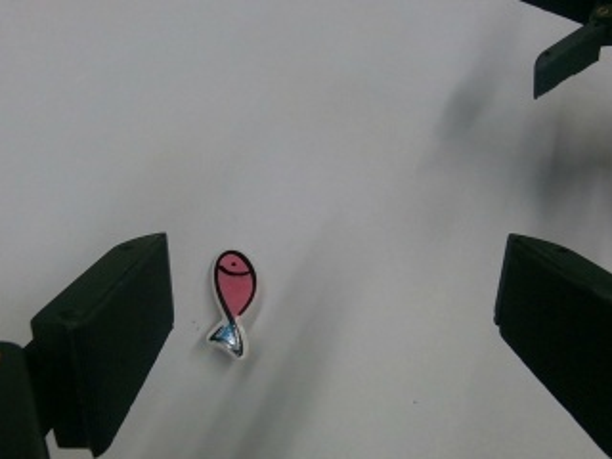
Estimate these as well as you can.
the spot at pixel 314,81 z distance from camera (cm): 28.7
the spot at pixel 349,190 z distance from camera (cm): 24.3
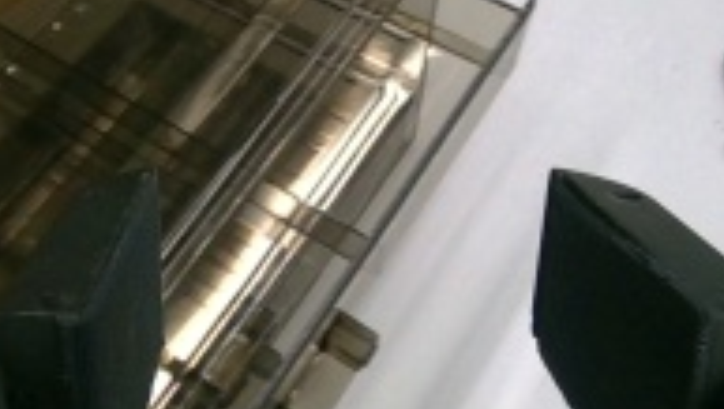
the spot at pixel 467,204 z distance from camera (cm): 30.5
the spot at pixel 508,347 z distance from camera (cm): 28.2
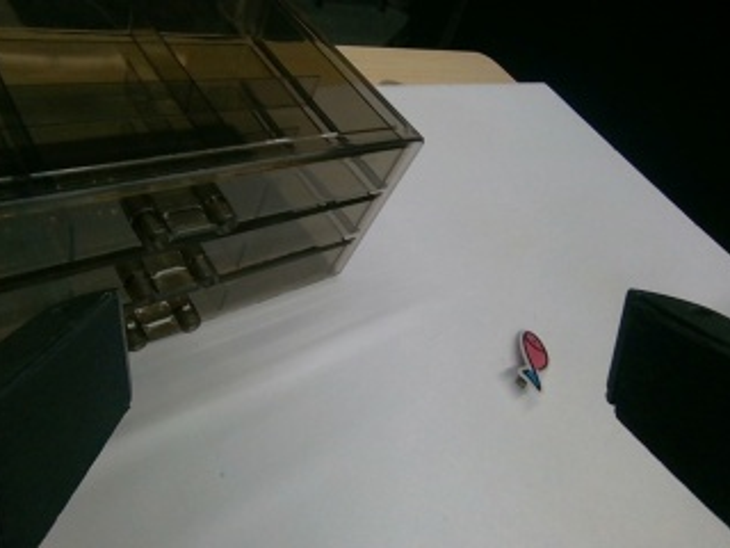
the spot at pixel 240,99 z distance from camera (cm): 30.2
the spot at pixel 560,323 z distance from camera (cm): 37.0
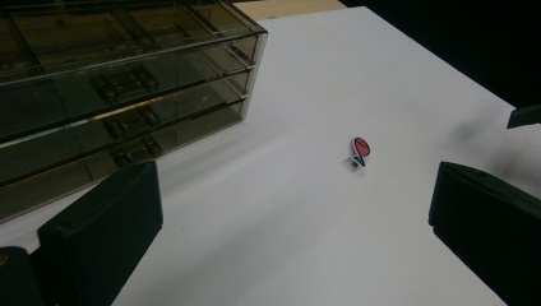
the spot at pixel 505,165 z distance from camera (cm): 38.6
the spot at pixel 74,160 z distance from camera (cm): 18.9
